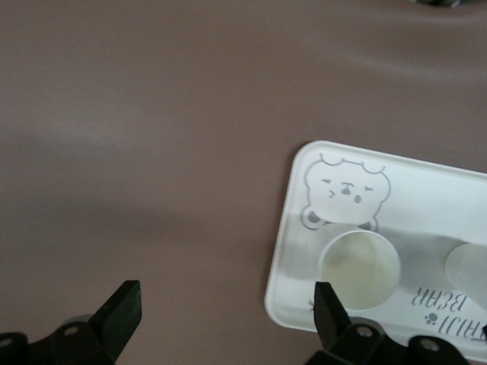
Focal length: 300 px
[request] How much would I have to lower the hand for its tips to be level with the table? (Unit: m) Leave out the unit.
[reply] 0.182
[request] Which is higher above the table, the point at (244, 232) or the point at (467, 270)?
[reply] point at (467, 270)
